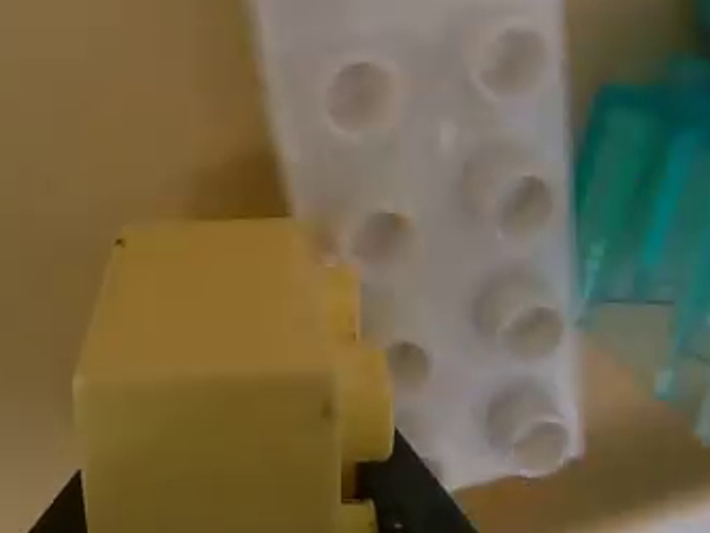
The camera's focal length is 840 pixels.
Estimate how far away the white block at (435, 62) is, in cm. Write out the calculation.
Real size ~ 3.2 cm
Edges: (265, 76), (562, 53)
Size in pixels = sqrt((562 - 265)**2 + (76 - 53)**2) = 298 px
Depth = focal length * real size / size in pixels = 840 * 3.2 / 298 = 9.0 cm
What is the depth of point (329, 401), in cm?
6.5
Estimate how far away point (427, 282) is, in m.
0.096
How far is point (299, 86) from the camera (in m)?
0.087
